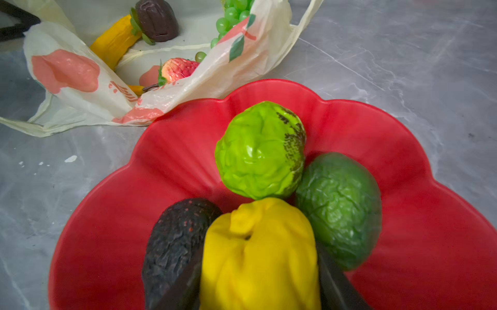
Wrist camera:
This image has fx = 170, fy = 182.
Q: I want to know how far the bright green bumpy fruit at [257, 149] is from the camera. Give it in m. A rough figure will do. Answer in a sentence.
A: From the lens, the bright green bumpy fruit at [257, 149] is about 0.10 meters away.
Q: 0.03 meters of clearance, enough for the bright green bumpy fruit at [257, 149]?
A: No.
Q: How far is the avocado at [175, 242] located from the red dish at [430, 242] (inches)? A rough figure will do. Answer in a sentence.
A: In the real scene, the avocado at [175, 242] and the red dish at [430, 242] are separated by 6 inches, point to point.
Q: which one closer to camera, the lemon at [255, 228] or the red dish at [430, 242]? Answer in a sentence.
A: Comparing how far the lemon at [255, 228] and the red dish at [430, 242] are from the camera, the nearer is the lemon.
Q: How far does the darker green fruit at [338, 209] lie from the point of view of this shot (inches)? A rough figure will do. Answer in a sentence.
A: The camera sees the darker green fruit at [338, 209] at a depth of 4 inches.
